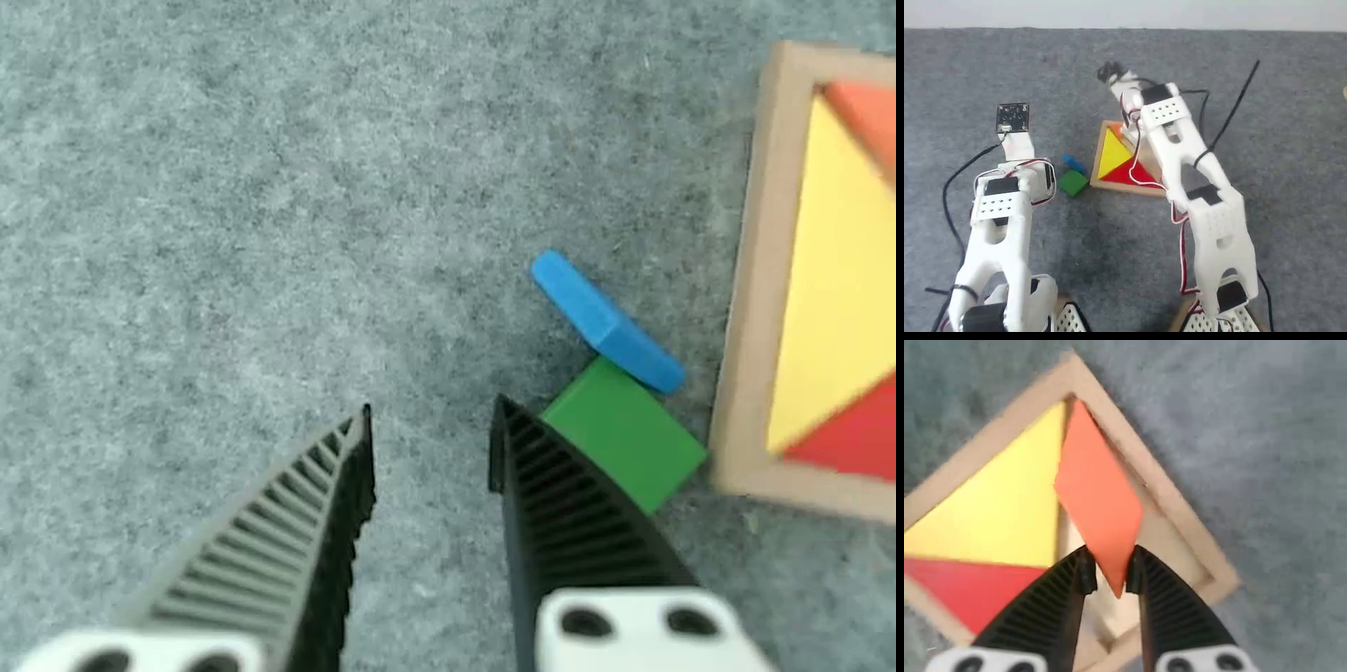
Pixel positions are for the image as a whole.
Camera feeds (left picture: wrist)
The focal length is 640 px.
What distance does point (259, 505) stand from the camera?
0.099 m

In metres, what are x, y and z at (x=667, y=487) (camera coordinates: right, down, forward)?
(0.053, 0.037, 0.157)

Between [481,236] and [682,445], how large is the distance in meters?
0.074

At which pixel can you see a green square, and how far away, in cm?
[624,435], 15.7 cm

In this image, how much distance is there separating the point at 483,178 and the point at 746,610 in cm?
13.1

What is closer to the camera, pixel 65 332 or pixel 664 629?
pixel 664 629

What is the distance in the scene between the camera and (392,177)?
0.174m

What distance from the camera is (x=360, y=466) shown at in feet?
0.380

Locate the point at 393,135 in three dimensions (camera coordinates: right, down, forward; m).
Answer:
(-0.015, -0.054, 0.175)

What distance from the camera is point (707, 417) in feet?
0.557

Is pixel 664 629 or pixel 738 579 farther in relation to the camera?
pixel 738 579

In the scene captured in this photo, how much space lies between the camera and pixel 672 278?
6.83 inches

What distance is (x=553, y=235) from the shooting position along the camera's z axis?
0.174m

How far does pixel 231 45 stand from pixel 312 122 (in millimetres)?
31

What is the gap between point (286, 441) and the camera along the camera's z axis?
0.545ft

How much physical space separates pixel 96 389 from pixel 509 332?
0.353 ft

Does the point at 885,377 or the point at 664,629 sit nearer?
the point at 664,629

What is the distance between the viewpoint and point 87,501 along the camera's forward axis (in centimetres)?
16.4
